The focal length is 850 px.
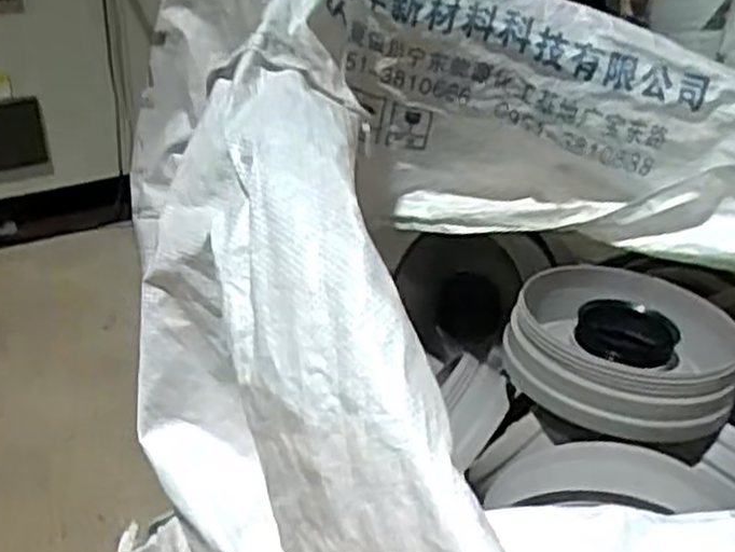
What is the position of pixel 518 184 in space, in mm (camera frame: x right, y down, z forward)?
(124, -75, 714)

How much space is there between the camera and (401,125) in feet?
2.33

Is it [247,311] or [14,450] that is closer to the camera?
[247,311]

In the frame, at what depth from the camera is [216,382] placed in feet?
1.77

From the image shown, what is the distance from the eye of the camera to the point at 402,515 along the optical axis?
1.201 ft

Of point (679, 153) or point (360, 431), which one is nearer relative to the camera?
point (360, 431)

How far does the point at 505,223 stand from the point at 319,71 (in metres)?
0.22

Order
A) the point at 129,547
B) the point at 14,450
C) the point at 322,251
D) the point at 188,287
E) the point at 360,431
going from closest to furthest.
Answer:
the point at 360,431
the point at 322,251
the point at 188,287
the point at 129,547
the point at 14,450

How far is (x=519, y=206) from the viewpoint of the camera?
0.70 meters

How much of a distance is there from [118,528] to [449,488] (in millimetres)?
935

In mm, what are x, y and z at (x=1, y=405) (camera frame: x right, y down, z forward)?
(-676, 240, 1527)

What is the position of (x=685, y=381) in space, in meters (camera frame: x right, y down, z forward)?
(0.204, 0.068, 0.559)

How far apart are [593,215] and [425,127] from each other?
153 millimetres

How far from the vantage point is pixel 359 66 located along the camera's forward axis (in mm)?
691

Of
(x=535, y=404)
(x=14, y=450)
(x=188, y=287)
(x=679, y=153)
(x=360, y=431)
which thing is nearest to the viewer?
(x=360, y=431)

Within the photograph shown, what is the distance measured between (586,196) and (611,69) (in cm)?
9.9

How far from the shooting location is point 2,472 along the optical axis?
1.36 m

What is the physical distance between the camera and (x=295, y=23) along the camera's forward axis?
0.55 metres

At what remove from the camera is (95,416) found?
1.38m

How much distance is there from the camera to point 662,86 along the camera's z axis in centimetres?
64.0

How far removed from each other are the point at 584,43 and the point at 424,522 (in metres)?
0.41

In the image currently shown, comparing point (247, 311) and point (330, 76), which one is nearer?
point (247, 311)

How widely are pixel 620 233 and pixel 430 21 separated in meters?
0.22
